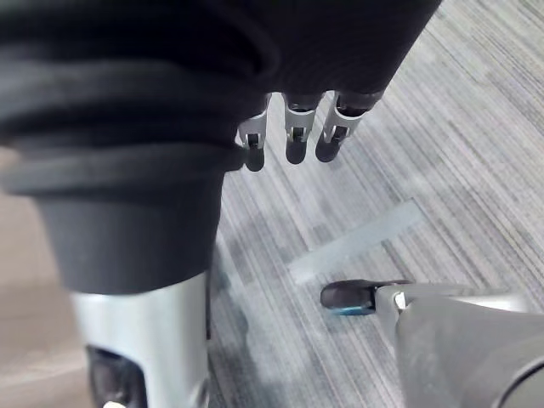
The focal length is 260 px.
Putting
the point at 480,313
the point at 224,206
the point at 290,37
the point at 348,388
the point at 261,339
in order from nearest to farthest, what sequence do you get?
the point at 290,37 < the point at 480,313 < the point at 348,388 < the point at 261,339 < the point at 224,206

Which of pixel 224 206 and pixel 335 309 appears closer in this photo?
pixel 335 309

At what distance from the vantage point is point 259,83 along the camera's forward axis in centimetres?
6.1

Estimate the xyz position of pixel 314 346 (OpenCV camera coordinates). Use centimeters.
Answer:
(10.2, 27.2, 53.1)

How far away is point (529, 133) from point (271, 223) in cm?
54.5

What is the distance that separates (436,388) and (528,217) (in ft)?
1.847

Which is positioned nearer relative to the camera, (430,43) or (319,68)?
(319,68)

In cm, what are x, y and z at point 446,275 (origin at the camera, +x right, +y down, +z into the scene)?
(34.2, 11.6, 48.6)

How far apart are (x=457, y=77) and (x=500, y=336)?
673mm

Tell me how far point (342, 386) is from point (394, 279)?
0.764 feet

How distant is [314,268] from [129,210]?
55.4 centimetres

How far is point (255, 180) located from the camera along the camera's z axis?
0.661 metres

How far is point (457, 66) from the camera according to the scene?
56.1 cm

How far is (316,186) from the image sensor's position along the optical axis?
0.605 m

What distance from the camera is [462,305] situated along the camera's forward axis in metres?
0.116

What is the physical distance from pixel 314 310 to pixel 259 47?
55.7 centimetres

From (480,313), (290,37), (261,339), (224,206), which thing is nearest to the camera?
(290,37)

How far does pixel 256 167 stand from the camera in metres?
0.178

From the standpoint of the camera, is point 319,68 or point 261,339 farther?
point 261,339

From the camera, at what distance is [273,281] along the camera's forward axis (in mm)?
588

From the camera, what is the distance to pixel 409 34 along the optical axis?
7.0 cm

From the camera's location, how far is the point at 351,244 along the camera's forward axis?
1.813ft

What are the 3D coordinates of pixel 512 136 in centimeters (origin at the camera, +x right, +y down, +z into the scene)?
(48.6, -15.4, 49.8)
